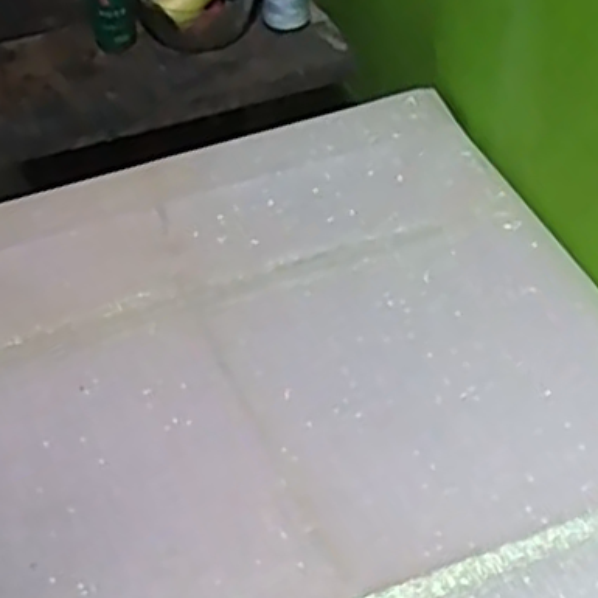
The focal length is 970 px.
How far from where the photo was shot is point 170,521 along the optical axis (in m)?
0.630

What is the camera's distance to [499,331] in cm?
73.7

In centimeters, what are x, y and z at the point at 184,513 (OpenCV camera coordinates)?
(-7.5, 13.9, 63.3)

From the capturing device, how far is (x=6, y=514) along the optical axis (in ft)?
2.083

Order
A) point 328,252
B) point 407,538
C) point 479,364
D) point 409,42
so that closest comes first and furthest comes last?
point 407,538 < point 479,364 < point 328,252 < point 409,42

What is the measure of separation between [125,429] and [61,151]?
0.349 metres

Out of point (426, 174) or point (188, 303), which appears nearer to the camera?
point (188, 303)

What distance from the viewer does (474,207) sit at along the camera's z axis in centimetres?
81.7

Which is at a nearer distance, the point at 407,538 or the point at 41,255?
the point at 407,538

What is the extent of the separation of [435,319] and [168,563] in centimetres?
27.0

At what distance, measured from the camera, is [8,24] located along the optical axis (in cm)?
101.3

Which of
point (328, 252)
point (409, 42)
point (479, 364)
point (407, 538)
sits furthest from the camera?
point (409, 42)

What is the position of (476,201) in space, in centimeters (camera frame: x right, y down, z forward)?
(14.7, -8.2, 82.1)

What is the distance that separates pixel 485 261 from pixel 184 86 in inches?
13.96

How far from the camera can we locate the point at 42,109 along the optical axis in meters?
0.936

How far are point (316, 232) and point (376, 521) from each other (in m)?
0.262

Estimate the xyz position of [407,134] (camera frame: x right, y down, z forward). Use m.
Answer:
(0.096, -0.147, 0.871)

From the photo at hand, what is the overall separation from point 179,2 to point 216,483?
0.526 m

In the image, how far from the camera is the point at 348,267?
2.548ft

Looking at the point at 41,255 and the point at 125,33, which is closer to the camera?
the point at 41,255

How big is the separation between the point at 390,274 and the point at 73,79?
0.409m

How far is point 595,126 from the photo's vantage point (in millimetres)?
717

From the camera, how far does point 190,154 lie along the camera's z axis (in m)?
0.852
